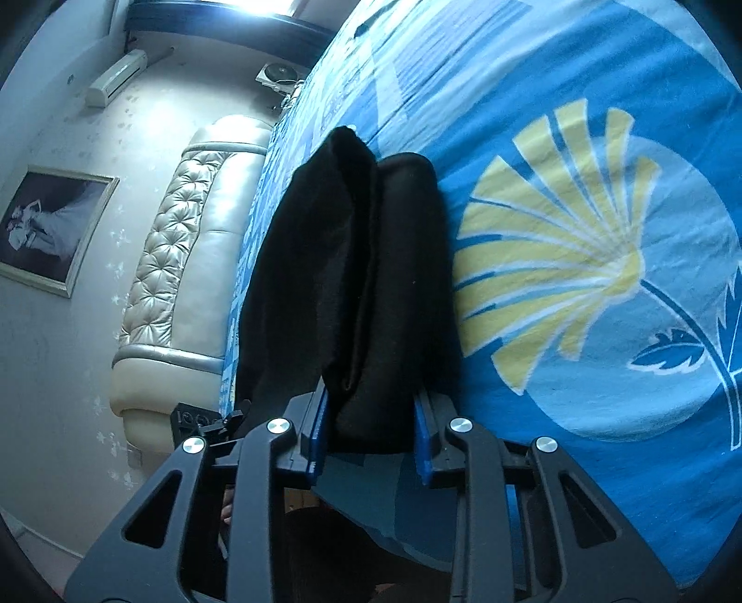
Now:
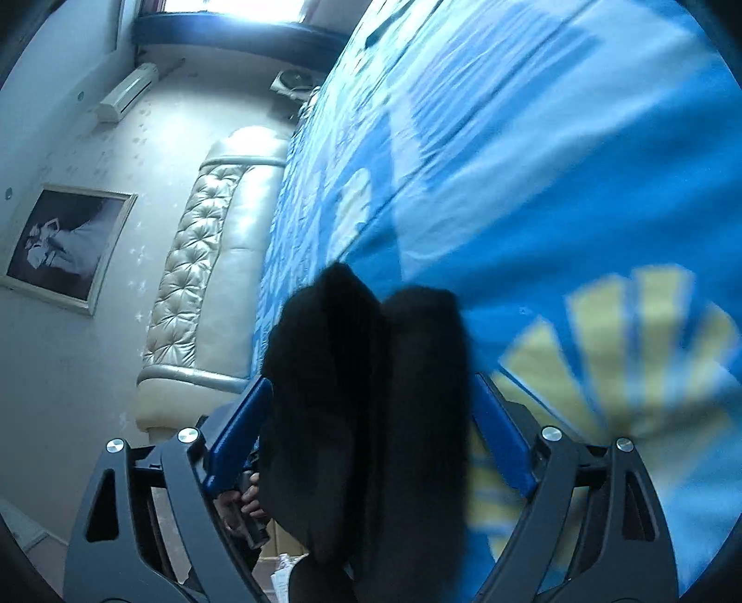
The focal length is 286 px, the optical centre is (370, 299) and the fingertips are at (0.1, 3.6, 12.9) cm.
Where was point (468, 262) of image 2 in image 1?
[439, 147]
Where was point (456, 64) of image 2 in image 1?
[433, 36]
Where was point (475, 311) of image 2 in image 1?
[446, 178]
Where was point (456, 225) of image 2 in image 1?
[429, 130]
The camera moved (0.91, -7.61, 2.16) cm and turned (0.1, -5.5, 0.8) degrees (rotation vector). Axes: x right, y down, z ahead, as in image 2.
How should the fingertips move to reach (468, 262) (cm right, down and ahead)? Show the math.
Same point in image 1: (439, 147)
Lens distortion: too large to triangulate
Estimated depth ≈ 12.8 cm
Right of the camera ≈ 4.6 cm
Down from the camera ≈ -1.7 cm
Offset = (right, down, depth) - fingertips = (4.6, -1.7, 12.8) - (0.1, 3.6, 12.9) = (4.5, -5.3, -0.1) cm
Between the fingers? no
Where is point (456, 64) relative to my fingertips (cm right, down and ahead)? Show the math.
Same point in image 1: (433, 36)
Lens distortion: too large to triangulate
Estimated depth ≈ 15.3 cm
Right of the camera ≈ 6.4 cm
Down from the camera ≈ -17.8 cm
Offset = (right, down, depth) - fingertips = (6.4, -17.8, 15.3) - (0.1, 3.6, 12.9) = (6.3, -21.4, 2.4) cm
Between the fingers? no
